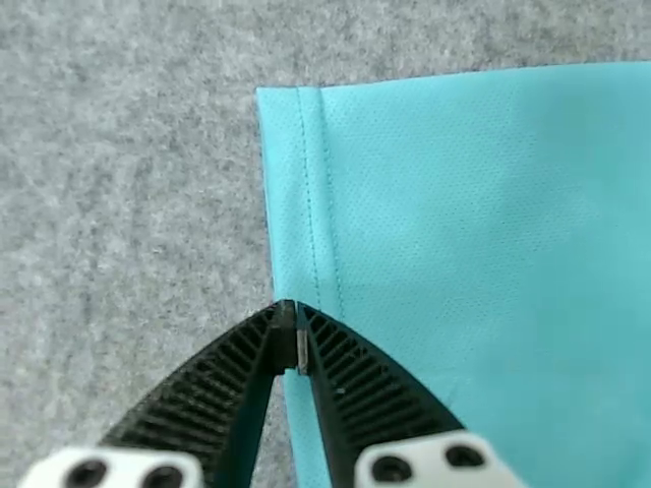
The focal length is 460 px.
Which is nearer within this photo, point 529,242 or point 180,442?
point 180,442

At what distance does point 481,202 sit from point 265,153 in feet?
0.223

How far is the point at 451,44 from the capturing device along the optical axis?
15.1cm

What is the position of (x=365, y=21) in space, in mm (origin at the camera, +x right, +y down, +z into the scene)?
(17, -70, 150)

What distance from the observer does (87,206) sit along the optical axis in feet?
0.476

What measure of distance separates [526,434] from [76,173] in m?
0.158

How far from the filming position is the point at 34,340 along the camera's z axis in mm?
144

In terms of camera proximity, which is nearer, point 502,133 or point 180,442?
point 180,442

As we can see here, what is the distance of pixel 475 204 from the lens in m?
0.142

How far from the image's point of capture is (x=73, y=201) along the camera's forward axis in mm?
145

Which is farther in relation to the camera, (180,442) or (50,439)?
(50,439)

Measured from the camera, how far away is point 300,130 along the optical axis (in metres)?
0.139

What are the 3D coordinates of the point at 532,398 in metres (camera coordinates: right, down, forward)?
(0.065, 0.048, 0.139)

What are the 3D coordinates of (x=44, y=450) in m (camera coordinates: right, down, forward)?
(-0.084, 0.066, 0.144)

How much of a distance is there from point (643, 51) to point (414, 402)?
14.6 cm

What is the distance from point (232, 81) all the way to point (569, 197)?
0.362 ft

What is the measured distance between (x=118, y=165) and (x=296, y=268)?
0.213ft

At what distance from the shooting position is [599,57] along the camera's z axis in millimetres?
152

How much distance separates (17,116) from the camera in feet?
0.475

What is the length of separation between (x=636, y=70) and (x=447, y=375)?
111mm

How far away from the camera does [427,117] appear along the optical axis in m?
0.142
